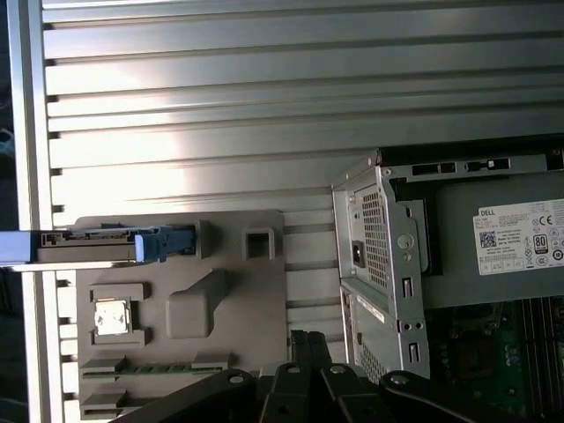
Input: What's the camera's distance to the surface at 201,266? A rough figure will do.
Output: 0.37 m.
Input: From this vantage point, how far off is the surface at 148,288? A rough figure will do.
Output: 0.36 m.
Input: Work out how far the surface at 201,266 is from the surface at 34,70. A rough figure will do.
Output: 0.28 m.
Input: How far is the surface at 34,70 from where the picture was taken? A rough figure will do.
Output: 0.37 m.
Input: How far is the surface at 95,96 from where the picture was taken? A rough figure will do.
Output: 0.38 m.
